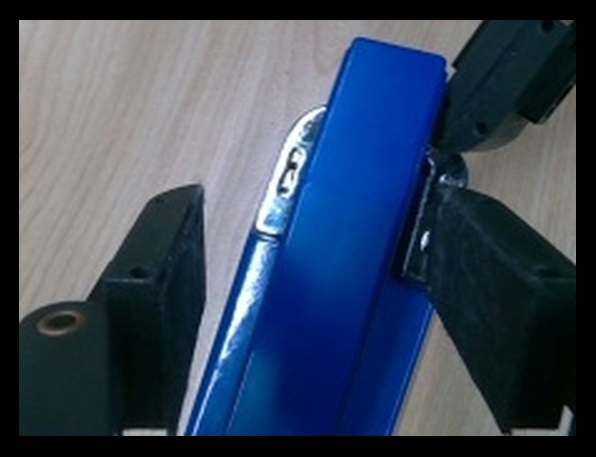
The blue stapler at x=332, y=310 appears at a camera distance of 11.4 centimeters.
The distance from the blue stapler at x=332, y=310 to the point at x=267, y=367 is 1.8 centimeters.
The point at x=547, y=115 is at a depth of 13.3 centimeters.
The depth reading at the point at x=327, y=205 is 11.6 centimeters.
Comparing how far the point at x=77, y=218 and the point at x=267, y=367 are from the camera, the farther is the point at x=77, y=218.
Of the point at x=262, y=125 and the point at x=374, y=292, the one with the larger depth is the point at x=262, y=125.
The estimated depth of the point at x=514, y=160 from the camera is 17.5 centimeters.
